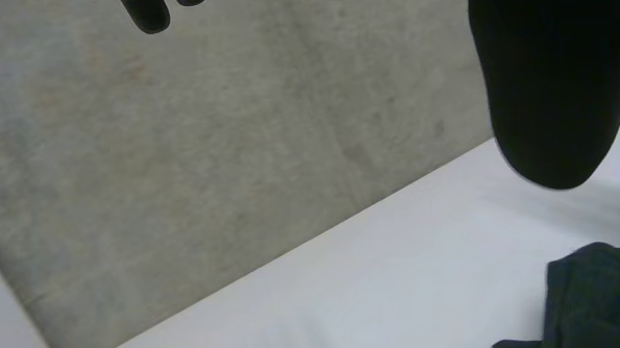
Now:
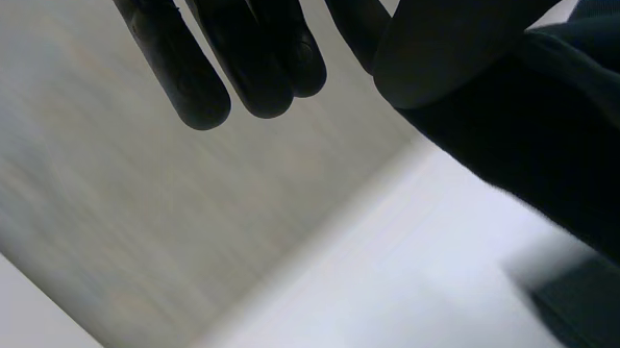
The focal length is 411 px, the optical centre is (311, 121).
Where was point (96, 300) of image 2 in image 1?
[40, 283]
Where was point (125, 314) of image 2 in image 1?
[63, 302]
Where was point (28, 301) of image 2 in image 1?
out of view
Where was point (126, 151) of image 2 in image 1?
[110, 155]
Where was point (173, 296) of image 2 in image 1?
[113, 295]
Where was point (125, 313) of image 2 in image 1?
[63, 301]
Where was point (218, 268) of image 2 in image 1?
[161, 279]
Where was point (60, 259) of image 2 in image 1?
[19, 238]
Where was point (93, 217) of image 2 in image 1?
[61, 206]
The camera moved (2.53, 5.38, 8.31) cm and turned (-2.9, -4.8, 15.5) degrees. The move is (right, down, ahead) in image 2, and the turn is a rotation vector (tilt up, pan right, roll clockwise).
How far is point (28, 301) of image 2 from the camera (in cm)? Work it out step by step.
Match in image 1: out of view, so can't triangulate
Estimated depth ≈ 53.9 cm
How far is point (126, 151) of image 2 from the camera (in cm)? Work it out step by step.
Match in image 1: (110, 155)
Lens distortion: small
Corrected for the turn = (110, 155) rotated by (2.9, 4.8, -15.5) degrees = (164, 179)
Shift in x = 164 - 126 = 38 px
Pixels from centre = 164 - 311 = -147 px
Depth = (focal length × move right - pixels from centre × move ahead) / shift = (411 × 2.53 - (-147) × 8.31) / 38 = (1039.83 - (-1221.57)) / 38 = 2261.4 / 38 = 59.5 cm
